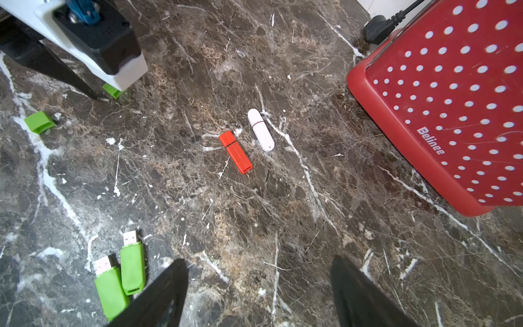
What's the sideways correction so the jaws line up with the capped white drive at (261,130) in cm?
left by 0.2
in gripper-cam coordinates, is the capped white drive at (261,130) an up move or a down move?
up
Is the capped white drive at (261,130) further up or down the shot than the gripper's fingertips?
up
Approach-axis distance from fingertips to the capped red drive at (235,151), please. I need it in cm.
15.2
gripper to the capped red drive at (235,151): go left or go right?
left
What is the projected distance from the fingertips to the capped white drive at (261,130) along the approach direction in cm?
17.6
